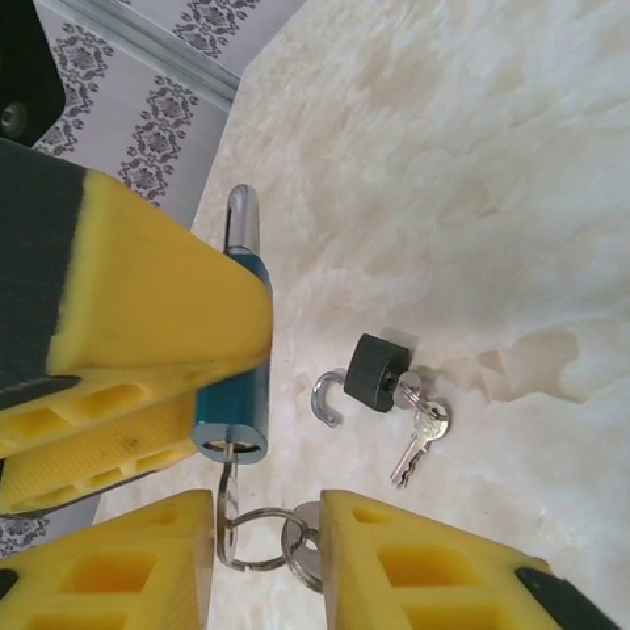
- Between the silver key at (227, 490) and the small black padlock at (376, 372), which sits farther from the robot's fingertips?
A) the small black padlock B) the silver key
- A)
- In the wrist camera image, which vertical direction is the teal padlock at (235, 386) from the silver key at (227, 490)? Select down or up.
A) down B) up
- B)
- quick depth q: does the small black padlock at (376, 372) need to go farther from the cam or closer to the cam to get to the teal padlock at (235, 386)?
A) farther B) closer
- B)
- Which side of the image would the small black padlock at (376, 372) move toward on its way to the teal padlock at (235, 386), the left or the right?
A) right B) left
- B)
